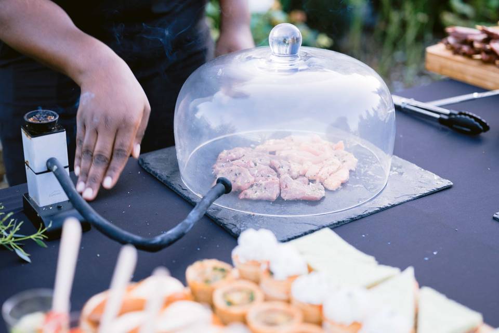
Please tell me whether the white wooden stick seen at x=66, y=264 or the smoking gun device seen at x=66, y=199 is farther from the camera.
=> The smoking gun device is farther.
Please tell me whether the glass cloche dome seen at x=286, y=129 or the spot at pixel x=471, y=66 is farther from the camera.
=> The spot at pixel x=471, y=66 is farther.
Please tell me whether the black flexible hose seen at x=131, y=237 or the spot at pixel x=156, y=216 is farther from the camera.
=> The spot at pixel x=156, y=216 is farther.
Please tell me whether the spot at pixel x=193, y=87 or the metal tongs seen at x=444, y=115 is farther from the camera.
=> The metal tongs seen at x=444, y=115 is farther.
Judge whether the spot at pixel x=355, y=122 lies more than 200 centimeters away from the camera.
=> Nope.
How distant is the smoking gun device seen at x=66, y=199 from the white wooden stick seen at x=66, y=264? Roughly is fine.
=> Best guess: 34 centimeters.
